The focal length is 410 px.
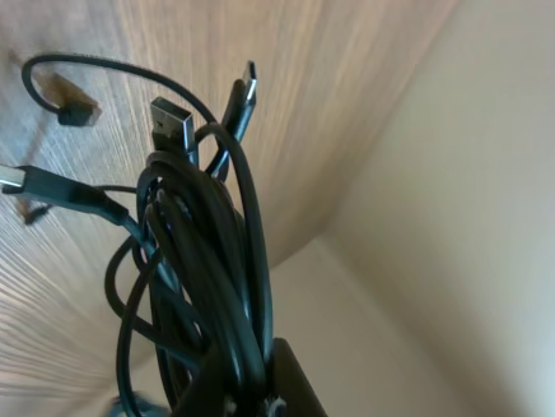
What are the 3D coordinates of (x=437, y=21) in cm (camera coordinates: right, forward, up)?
(18.1, 48.2, 21.3)

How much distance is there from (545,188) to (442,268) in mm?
280

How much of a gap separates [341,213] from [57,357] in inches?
24.95

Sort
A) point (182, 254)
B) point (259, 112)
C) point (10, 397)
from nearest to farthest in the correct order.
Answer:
point (182, 254) → point (259, 112) → point (10, 397)

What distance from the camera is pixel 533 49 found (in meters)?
0.448

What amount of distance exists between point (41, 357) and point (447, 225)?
2.032 feet

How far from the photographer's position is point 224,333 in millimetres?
80

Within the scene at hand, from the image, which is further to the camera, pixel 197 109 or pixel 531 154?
pixel 531 154

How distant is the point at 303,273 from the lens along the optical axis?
3.444 ft

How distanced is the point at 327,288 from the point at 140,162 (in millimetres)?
804

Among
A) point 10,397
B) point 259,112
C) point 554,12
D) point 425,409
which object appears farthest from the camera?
point 425,409

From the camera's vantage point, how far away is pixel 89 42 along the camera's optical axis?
0.656 ft

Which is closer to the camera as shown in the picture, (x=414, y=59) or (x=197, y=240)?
(x=197, y=240)

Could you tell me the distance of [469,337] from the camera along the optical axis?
32.07 inches

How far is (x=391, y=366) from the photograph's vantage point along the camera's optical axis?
97.2 cm

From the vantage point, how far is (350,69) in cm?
42.9

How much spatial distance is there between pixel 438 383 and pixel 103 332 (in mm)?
777

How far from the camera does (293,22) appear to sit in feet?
0.993

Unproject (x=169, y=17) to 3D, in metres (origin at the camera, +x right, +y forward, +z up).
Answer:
(-0.059, 0.222, 0.104)

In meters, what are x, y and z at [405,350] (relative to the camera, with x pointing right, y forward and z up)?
(0.302, 0.995, -0.336)

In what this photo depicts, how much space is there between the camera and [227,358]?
0.258ft

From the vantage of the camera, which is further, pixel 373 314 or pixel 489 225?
pixel 373 314

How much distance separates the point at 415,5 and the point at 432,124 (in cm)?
22.2
